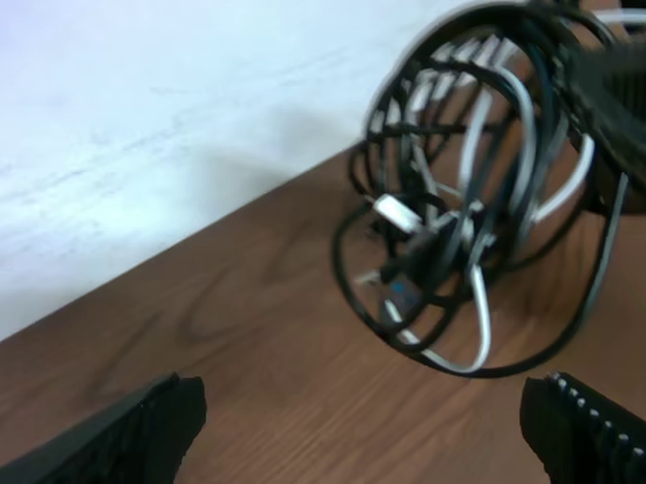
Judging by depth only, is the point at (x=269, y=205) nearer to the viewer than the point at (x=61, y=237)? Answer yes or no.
no
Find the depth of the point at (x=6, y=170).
13.7 in
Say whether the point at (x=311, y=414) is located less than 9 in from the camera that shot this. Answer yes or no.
no
